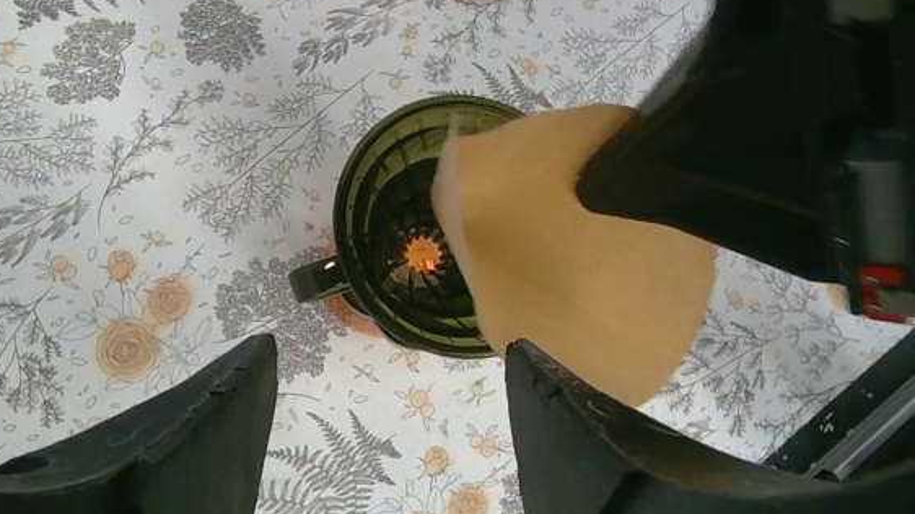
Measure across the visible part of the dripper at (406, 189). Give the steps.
Physical span ≈ 9.4 cm
Endpoints: (388, 336), (417, 101)
Span in the image = √((417 − 388)² + (336 − 101)²) = 237 px
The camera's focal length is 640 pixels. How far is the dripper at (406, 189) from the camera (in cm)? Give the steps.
Distance from the camera = focal length × physical span ÷ span in the image = 640 × 9.4 ÷ 237 = 25.4 cm
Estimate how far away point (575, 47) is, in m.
0.504
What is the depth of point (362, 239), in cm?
26.0
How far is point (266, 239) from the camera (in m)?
0.440
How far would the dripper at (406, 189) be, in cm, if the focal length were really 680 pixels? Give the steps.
Distance from the camera = focal length × physical span ÷ span in the image = 680 × 9.4 ÷ 237 = 27.0 cm
